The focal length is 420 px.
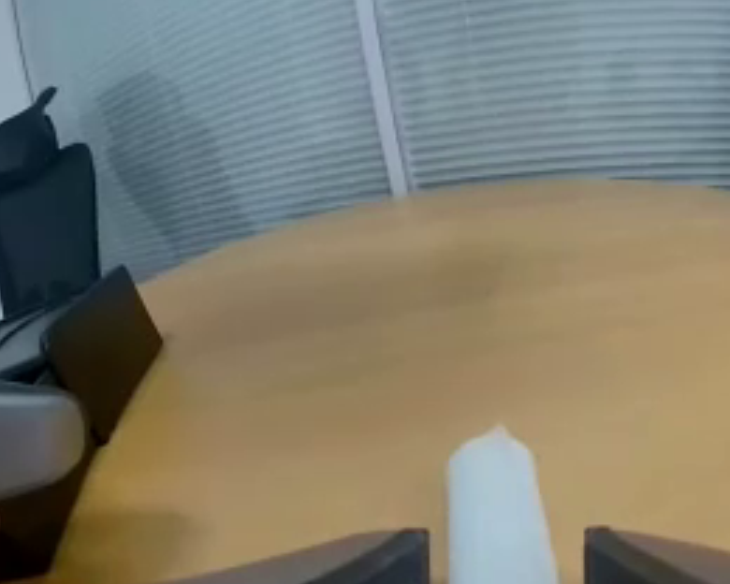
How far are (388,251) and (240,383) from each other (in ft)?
0.80

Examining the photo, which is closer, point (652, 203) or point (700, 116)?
point (652, 203)

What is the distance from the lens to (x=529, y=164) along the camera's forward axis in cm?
71.8

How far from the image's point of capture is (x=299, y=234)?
26.89 inches

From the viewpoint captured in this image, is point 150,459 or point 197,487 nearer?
point 197,487

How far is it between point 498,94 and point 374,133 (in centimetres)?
24.6

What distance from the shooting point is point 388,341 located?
0.977 feet

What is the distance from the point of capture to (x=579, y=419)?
6.87 inches

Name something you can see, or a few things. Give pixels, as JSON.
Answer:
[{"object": "white roll", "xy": [503, 568]}]

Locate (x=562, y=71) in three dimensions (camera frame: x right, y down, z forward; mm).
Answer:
(310, -384, 630)

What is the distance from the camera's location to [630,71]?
0.58 m

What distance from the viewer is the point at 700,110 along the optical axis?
21.62 inches

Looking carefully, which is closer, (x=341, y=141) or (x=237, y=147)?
(x=341, y=141)

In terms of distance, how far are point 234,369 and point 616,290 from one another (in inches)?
11.34

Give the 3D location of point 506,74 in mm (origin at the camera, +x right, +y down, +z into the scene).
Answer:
(224, -382, 672)

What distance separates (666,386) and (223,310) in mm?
402

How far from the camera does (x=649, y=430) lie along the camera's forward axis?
0.15m

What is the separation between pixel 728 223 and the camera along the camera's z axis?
335mm
